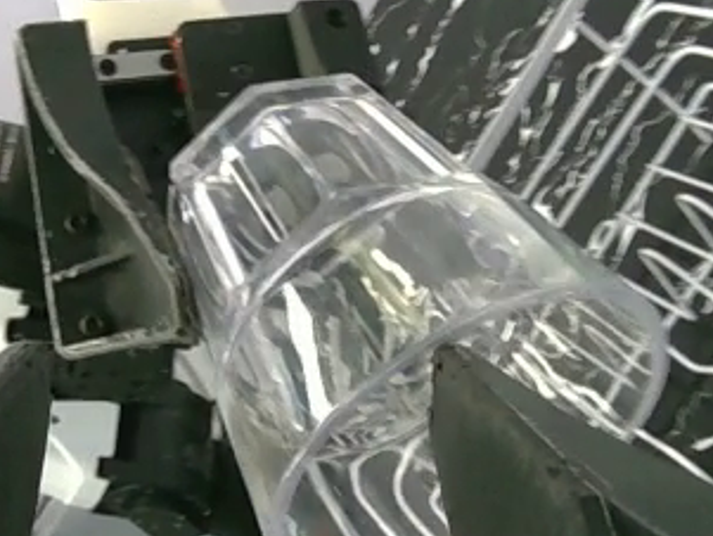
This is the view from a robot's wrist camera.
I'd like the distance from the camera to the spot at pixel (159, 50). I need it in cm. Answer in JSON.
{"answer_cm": 29.6}
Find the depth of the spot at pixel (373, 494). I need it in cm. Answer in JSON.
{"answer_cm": 19.1}
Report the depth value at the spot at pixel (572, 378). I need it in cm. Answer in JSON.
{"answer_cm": 20.0}
